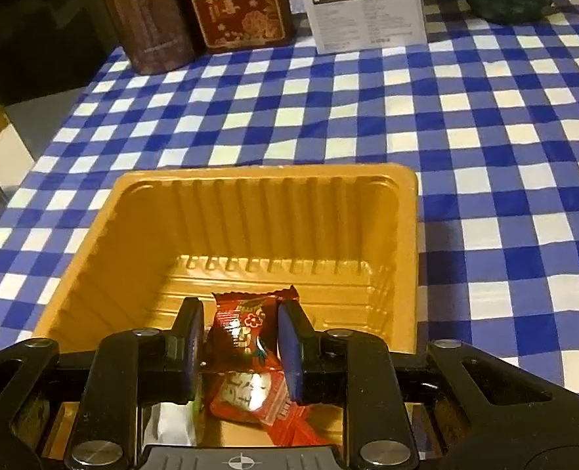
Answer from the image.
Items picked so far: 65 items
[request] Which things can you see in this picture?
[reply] I can see a yellow bin with small wrapped items, a checked tablecloth, a black gripper and a few containers at the back.
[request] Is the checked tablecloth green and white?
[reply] No, it's blue and white.
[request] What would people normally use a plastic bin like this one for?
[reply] It's normally used for holding and sorting small items.
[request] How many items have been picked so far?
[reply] 65 items
[request] I need the actual distance from the spot at (x=64, y=217) to the red wrapped candy seen at (x=242, y=324), not the on-screen one. Report lengths in centimeters. Digits only.
[reply] 36.6
